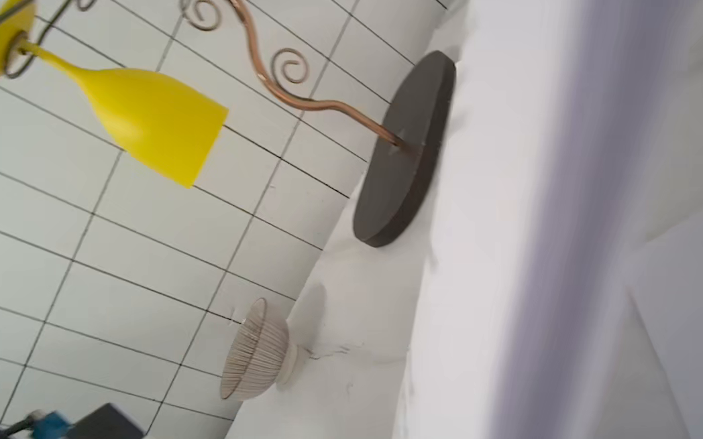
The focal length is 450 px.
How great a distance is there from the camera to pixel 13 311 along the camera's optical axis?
579 millimetres

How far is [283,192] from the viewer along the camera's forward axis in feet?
2.085

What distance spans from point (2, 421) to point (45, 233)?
0.787 ft

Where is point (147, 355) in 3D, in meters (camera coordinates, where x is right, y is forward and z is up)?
(-0.276, 0.632, -0.176)

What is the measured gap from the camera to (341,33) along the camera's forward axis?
0.611 meters

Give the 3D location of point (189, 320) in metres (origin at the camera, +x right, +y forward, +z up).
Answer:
(-0.221, 0.638, -0.133)

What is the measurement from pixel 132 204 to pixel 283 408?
30.2 cm

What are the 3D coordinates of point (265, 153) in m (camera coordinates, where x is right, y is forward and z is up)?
(-0.110, 0.620, 0.078)

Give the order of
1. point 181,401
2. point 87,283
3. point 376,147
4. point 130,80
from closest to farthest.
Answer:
point 130,80 → point 376,147 → point 87,283 → point 181,401

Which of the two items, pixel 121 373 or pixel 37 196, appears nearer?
pixel 37 196

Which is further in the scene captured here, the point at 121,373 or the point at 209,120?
the point at 121,373

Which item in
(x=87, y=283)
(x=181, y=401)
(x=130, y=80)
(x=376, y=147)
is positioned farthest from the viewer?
(x=181, y=401)

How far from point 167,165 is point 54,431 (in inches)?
9.86

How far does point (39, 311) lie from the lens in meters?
0.587

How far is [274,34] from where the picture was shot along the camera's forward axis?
0.593 m

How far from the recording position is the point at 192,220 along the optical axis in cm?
61.3

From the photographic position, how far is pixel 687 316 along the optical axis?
0.550 ft

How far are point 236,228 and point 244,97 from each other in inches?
6.30

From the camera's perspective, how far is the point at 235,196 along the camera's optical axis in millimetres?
620

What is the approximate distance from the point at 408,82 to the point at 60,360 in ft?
1.804

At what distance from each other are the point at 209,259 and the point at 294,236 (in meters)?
0.117

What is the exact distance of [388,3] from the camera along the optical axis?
24.33 inches

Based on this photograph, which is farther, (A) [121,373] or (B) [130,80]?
(A) [121,373]
